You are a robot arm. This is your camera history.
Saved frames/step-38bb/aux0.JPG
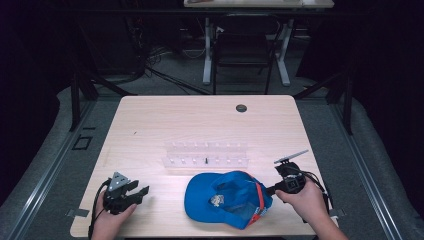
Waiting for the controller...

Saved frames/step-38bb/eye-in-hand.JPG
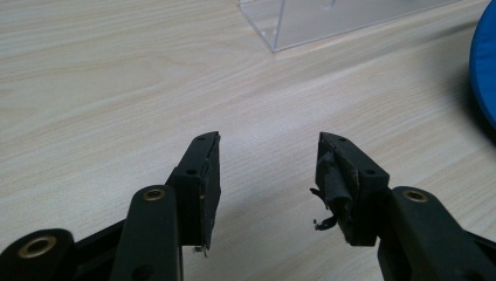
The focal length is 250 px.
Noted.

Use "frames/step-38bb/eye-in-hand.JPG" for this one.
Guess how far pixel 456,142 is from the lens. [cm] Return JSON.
{"answer_cm": 16.3}

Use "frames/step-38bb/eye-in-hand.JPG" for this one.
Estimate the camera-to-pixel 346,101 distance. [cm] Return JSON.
{"answer_cm": 17.5}

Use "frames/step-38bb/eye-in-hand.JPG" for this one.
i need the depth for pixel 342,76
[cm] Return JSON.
{"answer_cm": 18.7}

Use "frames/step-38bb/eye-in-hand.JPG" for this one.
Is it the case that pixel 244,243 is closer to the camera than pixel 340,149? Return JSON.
{"answer": false}

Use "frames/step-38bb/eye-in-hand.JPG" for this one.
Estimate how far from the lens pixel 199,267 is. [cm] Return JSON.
{"answer_cm": 11.8}

